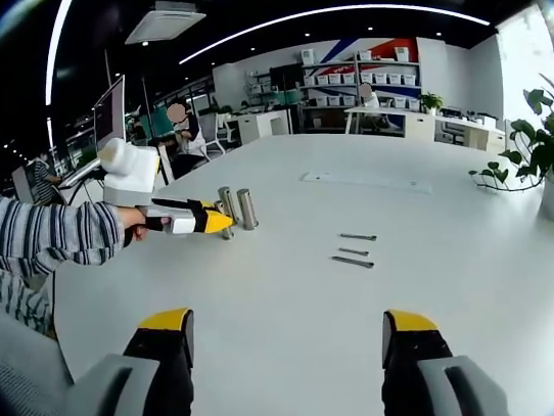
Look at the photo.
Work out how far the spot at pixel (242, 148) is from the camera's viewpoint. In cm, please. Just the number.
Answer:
95.1
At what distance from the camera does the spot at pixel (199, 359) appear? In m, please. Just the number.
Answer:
0.156
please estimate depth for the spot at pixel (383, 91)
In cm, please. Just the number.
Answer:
395.4
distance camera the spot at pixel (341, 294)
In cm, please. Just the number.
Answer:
20.8
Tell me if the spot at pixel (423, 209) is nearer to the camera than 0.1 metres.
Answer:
No
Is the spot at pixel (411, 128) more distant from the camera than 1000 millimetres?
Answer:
Yes
